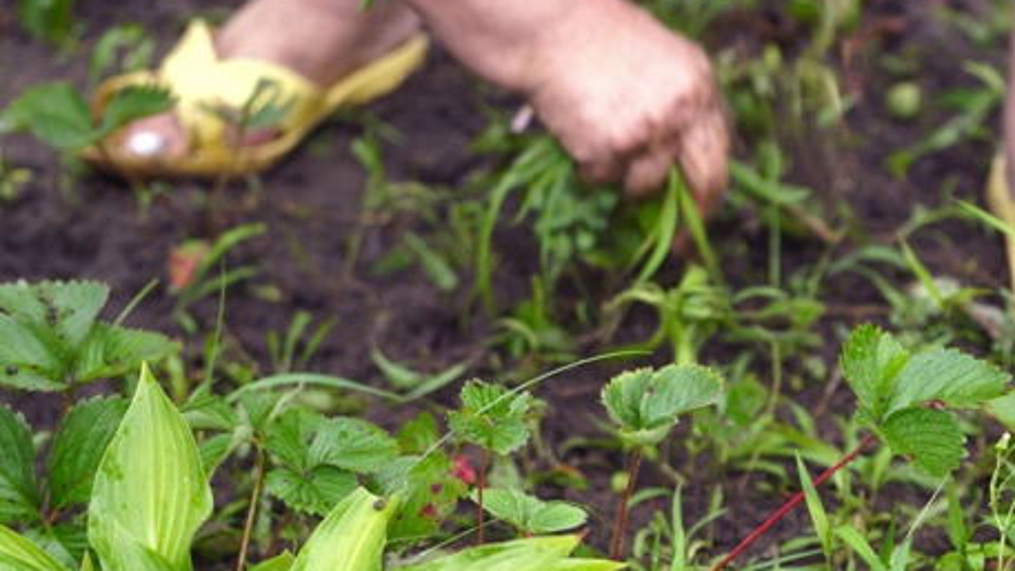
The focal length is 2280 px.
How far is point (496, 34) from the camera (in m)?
1.18
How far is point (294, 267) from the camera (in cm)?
131.0
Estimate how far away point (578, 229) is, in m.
1.24
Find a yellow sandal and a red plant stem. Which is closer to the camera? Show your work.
Yellow sandal: at (232, 92), depth: about 136.6 cm
Red plant stem: at (776, 518), depth: about 102.9 cm
Comparison: 102.9 < 136.6
Closer: red plant stem
